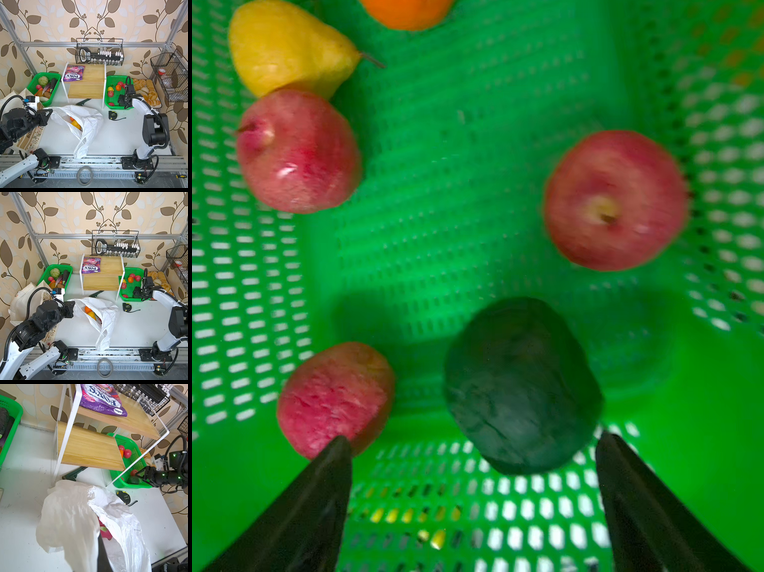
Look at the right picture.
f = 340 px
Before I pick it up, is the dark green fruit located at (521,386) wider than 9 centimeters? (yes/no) no
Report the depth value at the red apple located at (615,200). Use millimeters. 128 millimeters
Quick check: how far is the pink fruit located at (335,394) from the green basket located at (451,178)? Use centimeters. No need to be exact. 12 centimeters
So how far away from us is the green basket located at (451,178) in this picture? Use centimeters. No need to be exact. 20 centimeters
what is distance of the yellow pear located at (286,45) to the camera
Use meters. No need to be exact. 0.18 meters
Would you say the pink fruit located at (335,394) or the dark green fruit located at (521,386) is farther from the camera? the pink fruit
